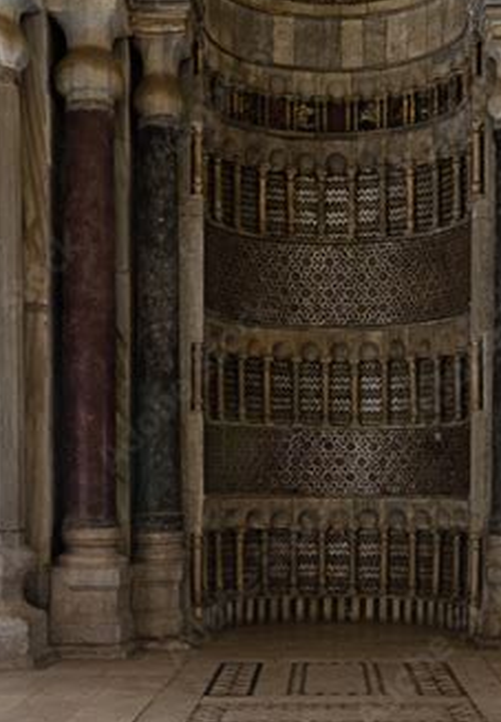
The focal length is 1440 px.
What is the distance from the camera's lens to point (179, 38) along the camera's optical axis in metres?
8.90

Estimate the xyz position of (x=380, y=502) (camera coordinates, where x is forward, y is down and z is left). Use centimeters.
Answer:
(1027, 101, -93)

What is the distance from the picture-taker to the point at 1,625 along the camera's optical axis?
296 inches

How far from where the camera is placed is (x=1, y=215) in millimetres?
7799

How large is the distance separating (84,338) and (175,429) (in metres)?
0.85

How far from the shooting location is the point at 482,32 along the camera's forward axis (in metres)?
8.96

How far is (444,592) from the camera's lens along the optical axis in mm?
9907

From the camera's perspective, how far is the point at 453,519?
9.84 metres

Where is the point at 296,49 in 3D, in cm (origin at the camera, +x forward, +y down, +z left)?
(1072, -230, -35)

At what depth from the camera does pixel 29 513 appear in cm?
811

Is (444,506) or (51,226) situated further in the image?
(444,506)

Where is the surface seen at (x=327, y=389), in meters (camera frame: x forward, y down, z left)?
(10.50, 0.21, -0.56)

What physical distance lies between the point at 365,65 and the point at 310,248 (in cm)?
143

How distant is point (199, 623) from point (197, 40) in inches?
147

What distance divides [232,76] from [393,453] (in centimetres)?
294

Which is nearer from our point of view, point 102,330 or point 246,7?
point 102,330

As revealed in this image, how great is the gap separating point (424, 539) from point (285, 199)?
2652mm

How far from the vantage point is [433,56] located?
405 inches

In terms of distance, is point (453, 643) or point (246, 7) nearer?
point (453, 643)

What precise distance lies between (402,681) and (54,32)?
4.28 metres

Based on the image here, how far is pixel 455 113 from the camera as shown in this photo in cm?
1003
